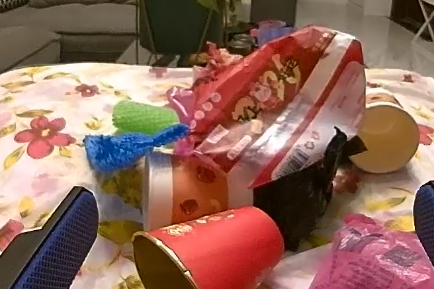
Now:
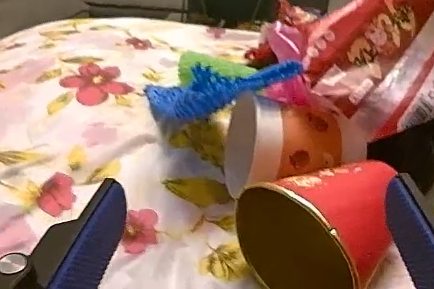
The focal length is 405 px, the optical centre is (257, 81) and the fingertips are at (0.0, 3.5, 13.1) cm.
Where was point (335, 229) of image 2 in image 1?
[190, 271]
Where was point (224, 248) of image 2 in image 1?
[132, 278]
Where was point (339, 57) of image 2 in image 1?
[223, 117]
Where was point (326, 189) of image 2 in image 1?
[194, 236]
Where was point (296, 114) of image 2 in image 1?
[186, 168]
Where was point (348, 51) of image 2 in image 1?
[233, 111]
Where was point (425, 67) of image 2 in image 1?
[306, 118]
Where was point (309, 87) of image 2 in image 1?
[193, 147]
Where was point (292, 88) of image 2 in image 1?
[182, 147]
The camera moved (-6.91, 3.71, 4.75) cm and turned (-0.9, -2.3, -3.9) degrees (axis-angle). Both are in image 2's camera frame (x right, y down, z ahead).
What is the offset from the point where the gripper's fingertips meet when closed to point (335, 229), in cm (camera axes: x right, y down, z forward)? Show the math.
Match in image 1: (190, 271)
Lens distortion: too large to triangulate
Estimated depth: about 16.1 cm
Right of the camera: about 3.3 cm
Down from the camera: about 6.3 cm
Offset = (right, down, depth) - fingertips = (3.3, 6.3, 16.1) - (0.0, 3.5, 13.1) = (3.3, 2.8, 3.0) cm
Between the fingers? no
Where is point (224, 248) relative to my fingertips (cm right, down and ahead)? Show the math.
Match in image 1: (132, 278)
Lens distortion: too large to triangulate
Estimated depth: about 21.0 cm
Right of the camera: about -1.8 cm
Down from the camera: about 9.2 cm
Offset = (right, down, depth) - fingertips = (-1.8, 9.2, 21.0) - (0.0, 3.5, 13.1) = (-1.8, 5.7, 7.9) cm
Between the fingers? no
